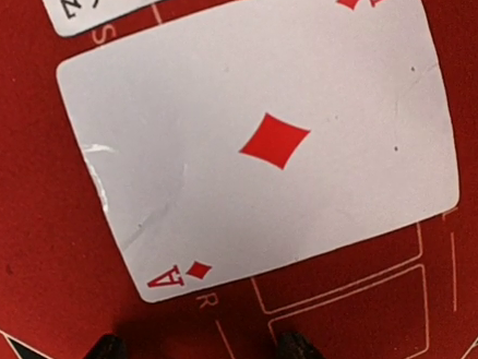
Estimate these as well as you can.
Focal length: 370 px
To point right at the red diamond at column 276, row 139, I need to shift 0.016m to the right and 0.058m up.
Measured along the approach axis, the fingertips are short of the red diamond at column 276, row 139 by 0.011m.
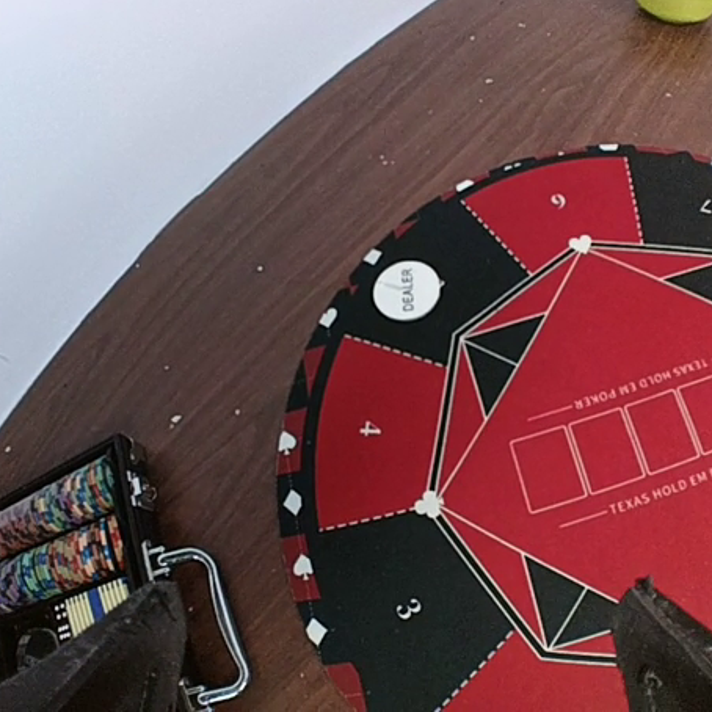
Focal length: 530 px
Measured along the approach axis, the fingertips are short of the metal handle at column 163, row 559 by 0.154m.
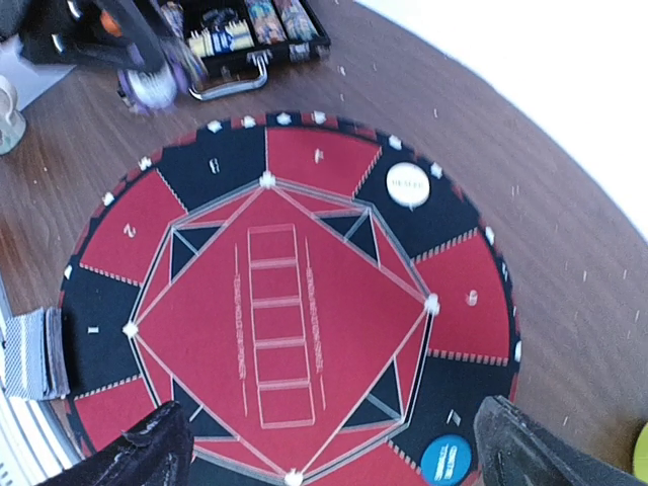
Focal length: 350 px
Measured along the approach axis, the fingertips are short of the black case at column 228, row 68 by 0.399m.
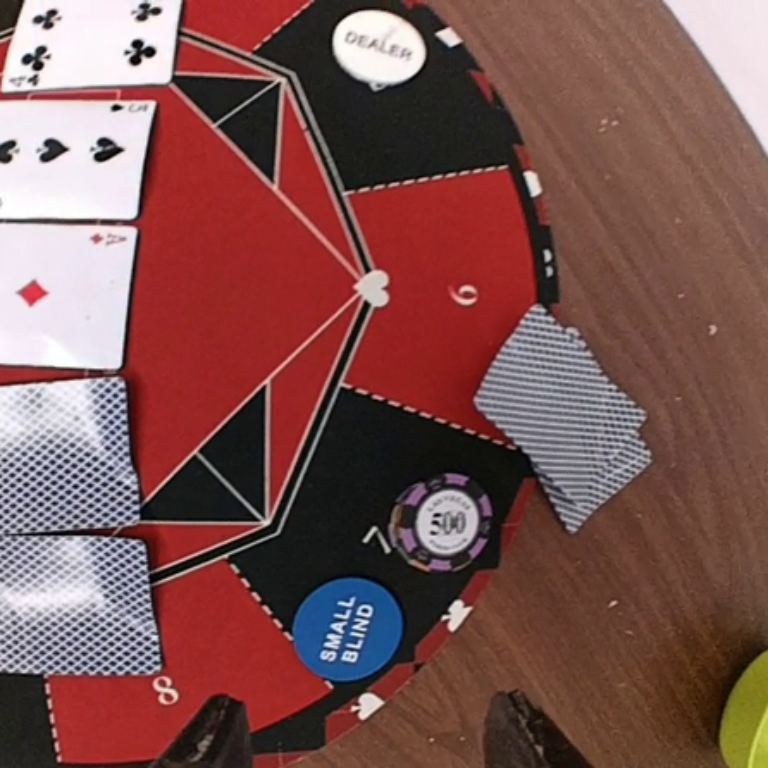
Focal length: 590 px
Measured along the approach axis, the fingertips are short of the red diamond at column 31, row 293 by 0.156m.
